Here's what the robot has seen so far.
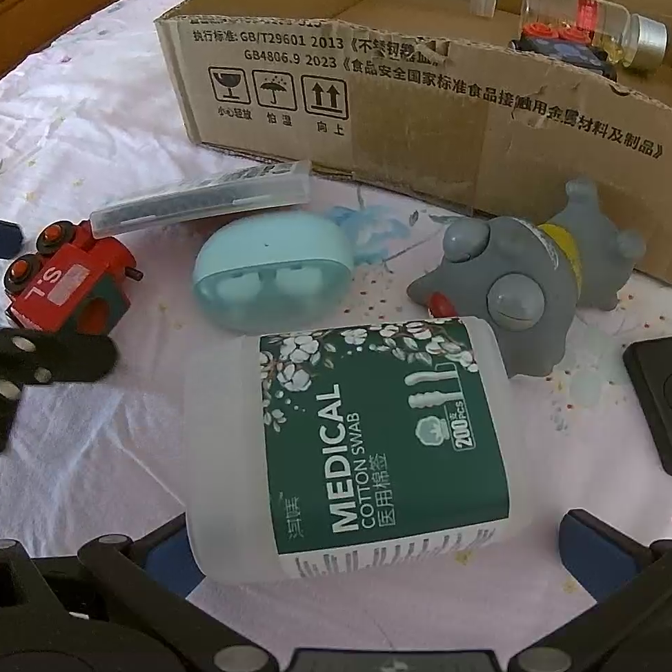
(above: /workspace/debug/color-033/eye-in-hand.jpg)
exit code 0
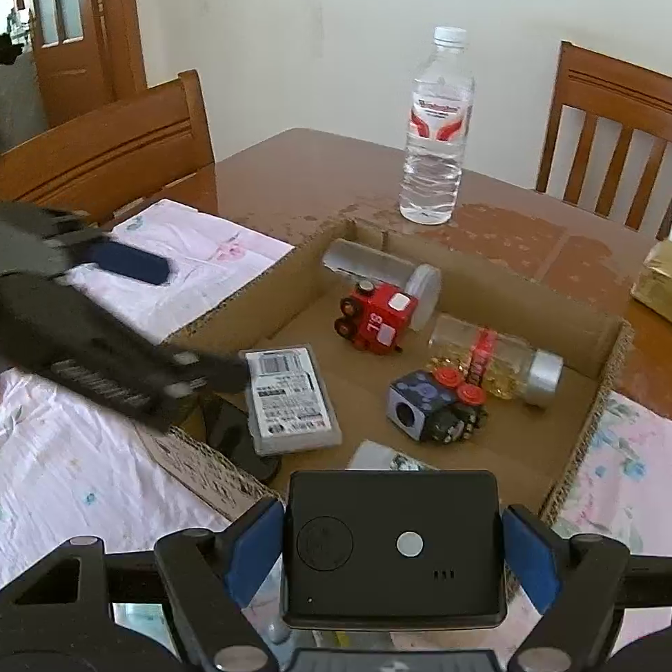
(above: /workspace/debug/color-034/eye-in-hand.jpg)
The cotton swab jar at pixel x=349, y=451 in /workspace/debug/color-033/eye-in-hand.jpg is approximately 8 cm in width.
